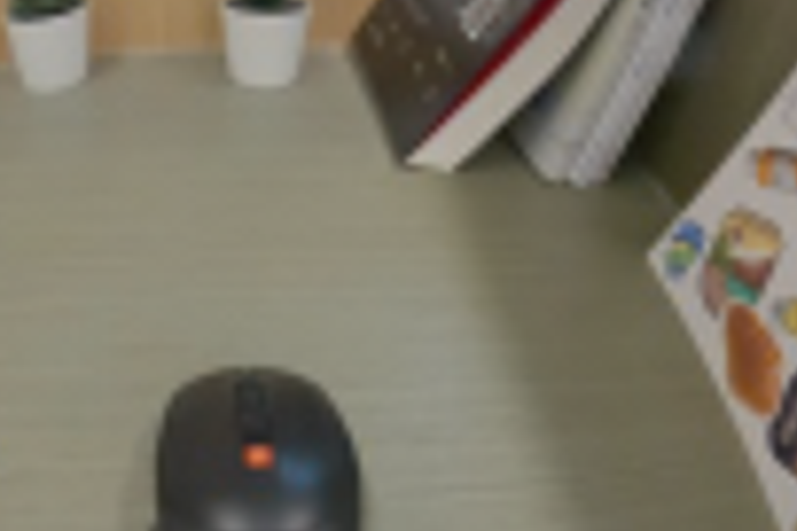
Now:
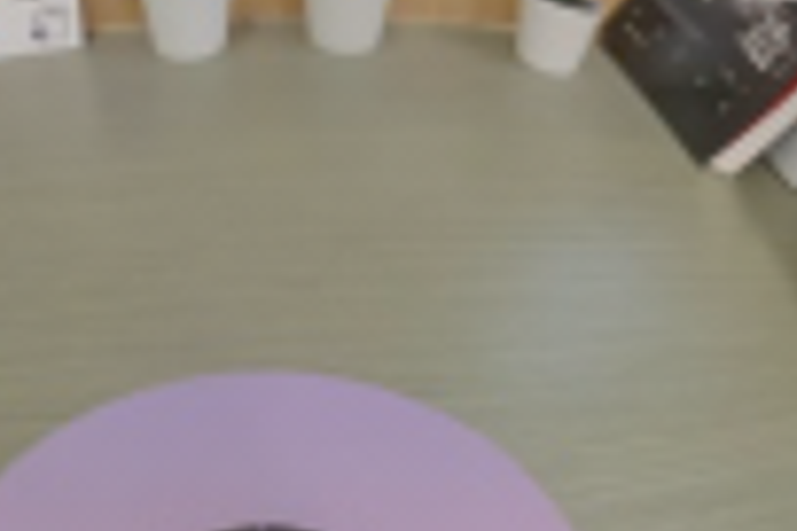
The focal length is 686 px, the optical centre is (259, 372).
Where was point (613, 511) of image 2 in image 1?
[48, 526]
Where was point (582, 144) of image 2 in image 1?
[241, 154]
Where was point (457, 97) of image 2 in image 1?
[128, 121]
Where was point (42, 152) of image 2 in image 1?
out of view
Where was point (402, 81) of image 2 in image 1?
[83, 112]
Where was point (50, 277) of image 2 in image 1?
out of view
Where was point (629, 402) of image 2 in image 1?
[125, 416]
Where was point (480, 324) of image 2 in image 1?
[3, 336]
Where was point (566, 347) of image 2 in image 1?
[80, 359]
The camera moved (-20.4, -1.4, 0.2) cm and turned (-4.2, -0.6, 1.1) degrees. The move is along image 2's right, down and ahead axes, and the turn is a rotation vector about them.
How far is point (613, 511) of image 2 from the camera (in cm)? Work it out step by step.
In image 1: (48, 526)
Lens distortion: too large to triangulate
Depth ≈ 23.0 cm
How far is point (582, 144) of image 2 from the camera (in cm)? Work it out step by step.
In image 1: (241, 154)
Lens distortion: too large to triangulate
Depth ≈ 36.5 cm
